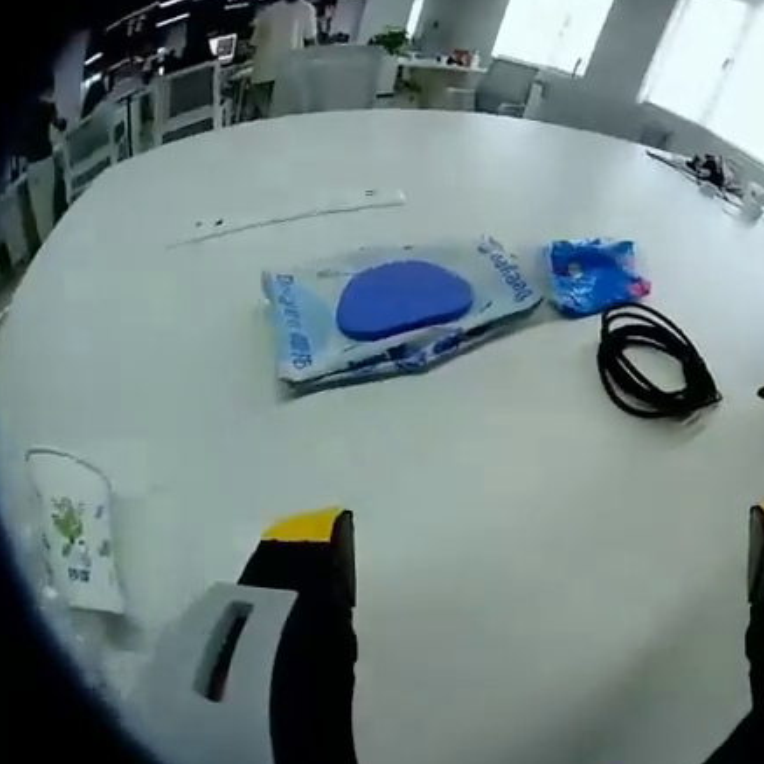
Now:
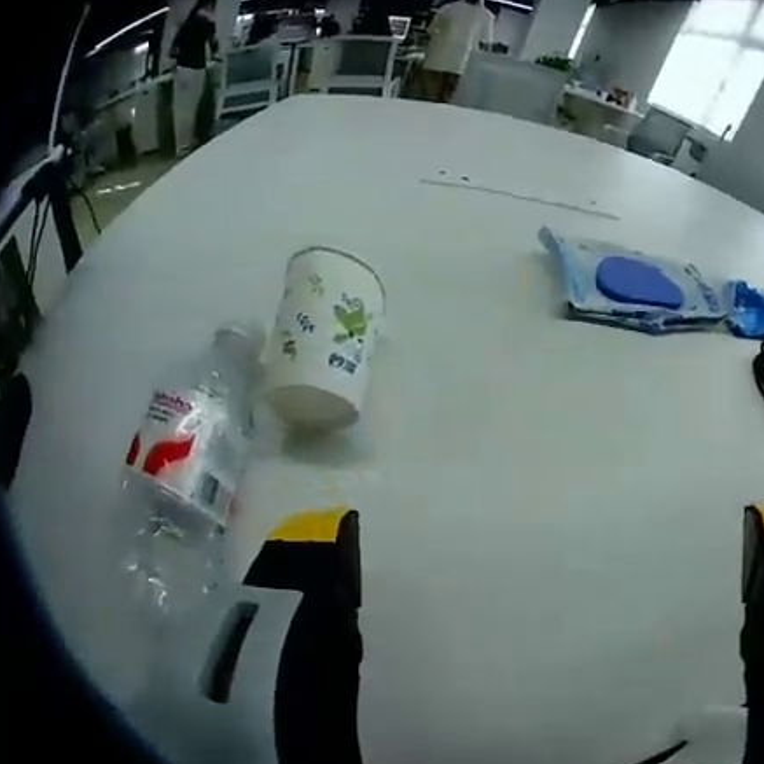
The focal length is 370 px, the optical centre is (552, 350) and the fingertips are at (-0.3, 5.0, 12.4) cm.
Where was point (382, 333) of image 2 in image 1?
[111, 496]
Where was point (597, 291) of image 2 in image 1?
[337, 336]
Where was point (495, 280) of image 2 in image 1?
[218, 366]
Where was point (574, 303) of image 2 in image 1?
[292, 375]
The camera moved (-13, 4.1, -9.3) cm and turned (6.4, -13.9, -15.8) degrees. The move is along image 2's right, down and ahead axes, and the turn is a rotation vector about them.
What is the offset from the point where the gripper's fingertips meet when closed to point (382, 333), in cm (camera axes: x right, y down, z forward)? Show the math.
In image 1: (111, 496)
Lens distortion: too large to triangulate
Depth by eye ≈ 23.9 cm
Right of the camera ≈ -11.9 cm
Down from the camera ≈ -1.2 cm
Offset = (right, down, depth) − fingertips = (-11.9, -1.2, 23.9) − (-0.3, 5.0, 12.4) = (-11.6, -6.2, 11.5) cm
Would closing now pinch that exact spot? no
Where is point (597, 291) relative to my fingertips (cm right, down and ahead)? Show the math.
In image 1: (337, 336)
Lens distortion: too large to triangulate
Depth by eye ≈ 35.0 cm
Right of the camera = (x − centre x) × depth ÷ focal length = (597 − 552) × 35.0 ÷ 370 = 4.3 cm
Down from the camera = (y − centre y) × depth ÷ focal length = (291 − 350) × 35.0 ÷ 370 = -5.6 cm
Offset = (right, down, depth) − fingertips = (4.3, -5.6, 35.0) − (-0.3, 5.0, 12.4) = (4.6, -10.6, 22.6) cm
Would closing now pinch that exact spot? no
